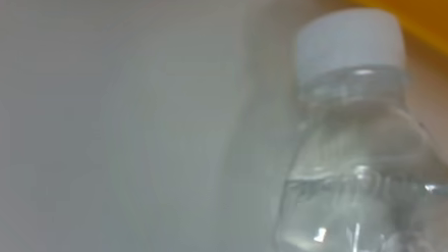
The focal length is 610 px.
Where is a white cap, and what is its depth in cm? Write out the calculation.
Position in the image: (348, 38)
Opposite edges: (342, 11), (352, 66)
Size in the image = √((352 - 342)² + (66 - 11)²) = 56 px
Physical size ≈ 1.6 cm
Distance from the camera = focal length · physical size / size in the image = 610 · 1.6 / 56 = 17.4 cm
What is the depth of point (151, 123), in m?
0.214
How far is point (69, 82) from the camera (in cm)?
21.8
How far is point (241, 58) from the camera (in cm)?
21.7
